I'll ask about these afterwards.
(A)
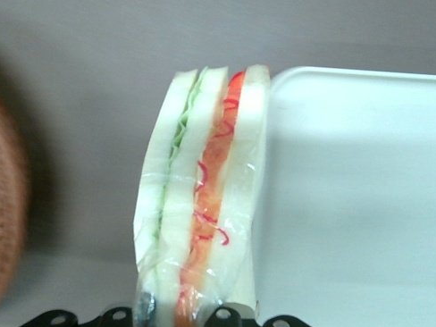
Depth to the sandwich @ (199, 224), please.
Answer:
Maybe 128 millimetres.
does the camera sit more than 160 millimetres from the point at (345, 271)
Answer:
yes
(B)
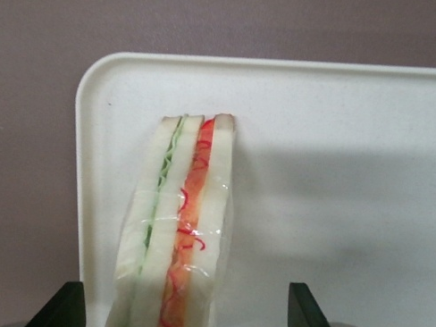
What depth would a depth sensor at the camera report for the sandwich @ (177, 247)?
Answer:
Estimated at 153 millimetres.
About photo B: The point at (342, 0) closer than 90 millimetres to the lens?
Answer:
no
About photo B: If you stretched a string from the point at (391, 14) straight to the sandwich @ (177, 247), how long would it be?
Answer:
My estimate is 175 millimetres.
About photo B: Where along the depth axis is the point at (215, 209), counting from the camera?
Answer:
Estimated at 165 millimetres.
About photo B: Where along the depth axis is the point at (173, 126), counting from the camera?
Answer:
212 millimetres, roughly.
